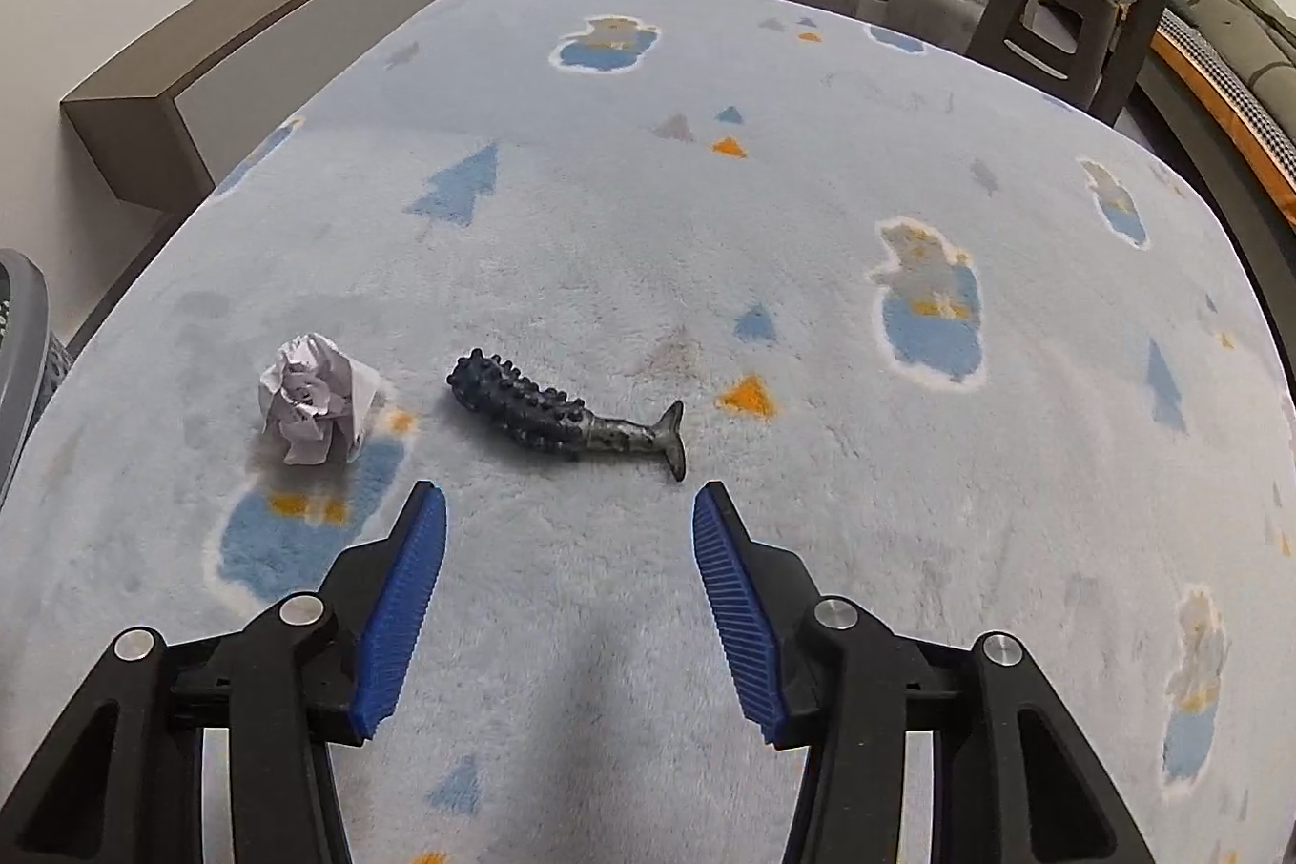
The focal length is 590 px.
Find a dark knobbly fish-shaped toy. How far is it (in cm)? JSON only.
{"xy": [557, 425], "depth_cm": 16.5}
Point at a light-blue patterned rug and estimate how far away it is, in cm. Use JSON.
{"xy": [755, 248], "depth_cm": 21.8}
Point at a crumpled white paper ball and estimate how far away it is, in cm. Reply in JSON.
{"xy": [314, 409], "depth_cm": 15.1}
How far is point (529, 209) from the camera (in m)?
0.233
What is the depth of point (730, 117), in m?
0.270
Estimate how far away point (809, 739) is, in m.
0.063
